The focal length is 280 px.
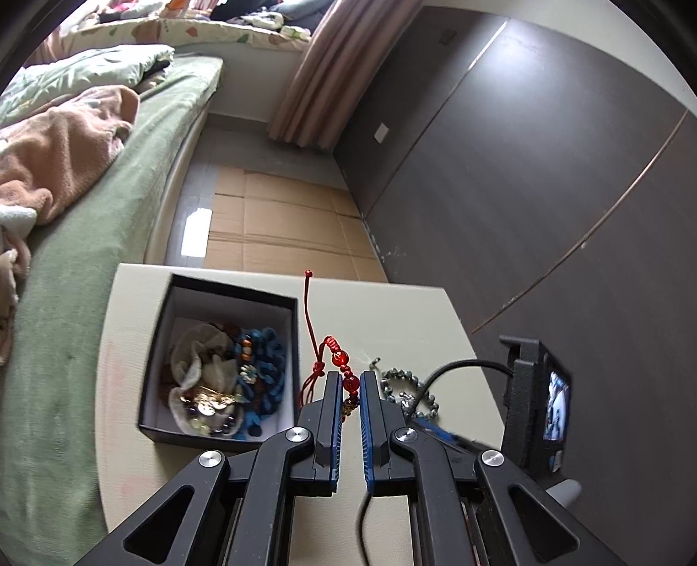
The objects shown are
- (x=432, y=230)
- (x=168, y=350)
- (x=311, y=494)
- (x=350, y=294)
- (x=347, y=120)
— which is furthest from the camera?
(x=347, y=120)

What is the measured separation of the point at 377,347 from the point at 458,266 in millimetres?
610

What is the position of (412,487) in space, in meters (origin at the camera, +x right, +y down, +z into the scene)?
(0.017, 0.053, 0.058)

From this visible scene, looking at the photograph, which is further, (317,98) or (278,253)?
(317,98)

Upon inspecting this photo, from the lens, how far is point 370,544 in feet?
0.514

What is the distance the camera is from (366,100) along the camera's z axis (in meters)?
1.371

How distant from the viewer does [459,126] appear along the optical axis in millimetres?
822

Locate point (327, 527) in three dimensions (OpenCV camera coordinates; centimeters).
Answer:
(-1.7, 18.9, 15.8)

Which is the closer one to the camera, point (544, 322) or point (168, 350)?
point (168, 350)

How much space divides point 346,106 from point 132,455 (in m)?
1.659

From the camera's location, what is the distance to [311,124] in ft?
4.466

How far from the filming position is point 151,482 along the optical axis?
123 mm

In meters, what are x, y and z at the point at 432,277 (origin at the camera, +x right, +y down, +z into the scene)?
(0.278, -0.019, 0.904)

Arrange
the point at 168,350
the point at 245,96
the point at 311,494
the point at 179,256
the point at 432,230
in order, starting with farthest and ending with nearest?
the point at 245,96 → the point at 432,230 → the point at 179,256 → the point at 168,350 → the point at 311,494

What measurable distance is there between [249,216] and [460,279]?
77.1 centimetres

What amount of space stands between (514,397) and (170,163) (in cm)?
66.9

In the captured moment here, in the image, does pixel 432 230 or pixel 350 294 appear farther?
pixel 432 230

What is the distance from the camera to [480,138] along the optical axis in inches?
29.31

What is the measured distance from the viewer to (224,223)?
3.027 ft

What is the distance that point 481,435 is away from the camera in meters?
0.276

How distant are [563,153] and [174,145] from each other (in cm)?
92.7

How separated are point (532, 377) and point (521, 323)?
1.971 feet

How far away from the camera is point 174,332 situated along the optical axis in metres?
0.191
